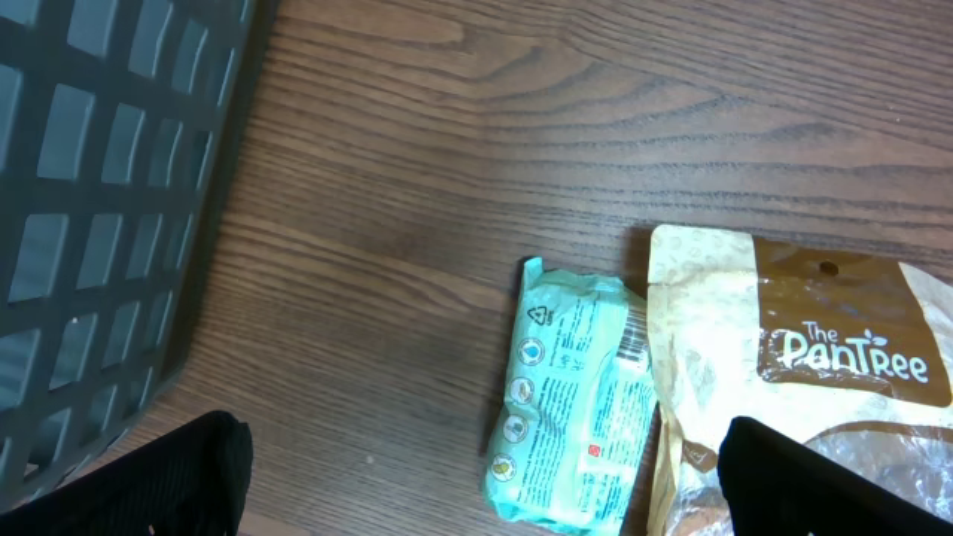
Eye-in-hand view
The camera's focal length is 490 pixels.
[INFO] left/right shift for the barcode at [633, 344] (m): right: 0.073
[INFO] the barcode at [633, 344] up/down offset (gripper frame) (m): down: 0.059
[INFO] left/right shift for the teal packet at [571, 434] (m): right: 0.044
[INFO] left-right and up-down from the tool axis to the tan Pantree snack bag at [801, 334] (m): right: 0.130, down: 0.036
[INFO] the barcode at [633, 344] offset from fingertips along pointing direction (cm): 11.8
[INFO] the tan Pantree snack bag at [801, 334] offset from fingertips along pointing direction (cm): 9.1
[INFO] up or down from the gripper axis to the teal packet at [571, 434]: down
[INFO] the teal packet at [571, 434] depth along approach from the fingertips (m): 0.098
